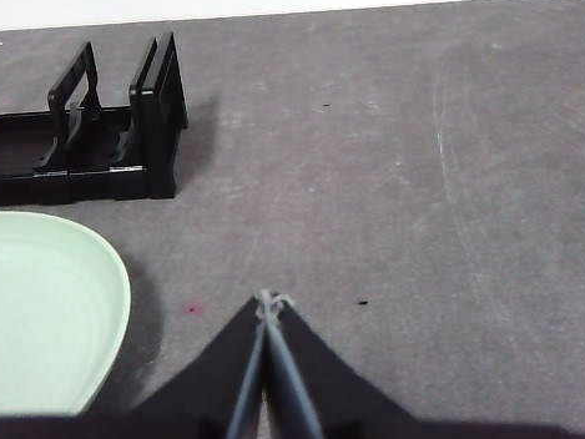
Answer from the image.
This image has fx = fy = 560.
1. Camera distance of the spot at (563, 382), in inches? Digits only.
9.9
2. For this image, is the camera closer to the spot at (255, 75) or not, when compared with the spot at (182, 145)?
no
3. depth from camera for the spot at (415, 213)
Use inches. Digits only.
13.9
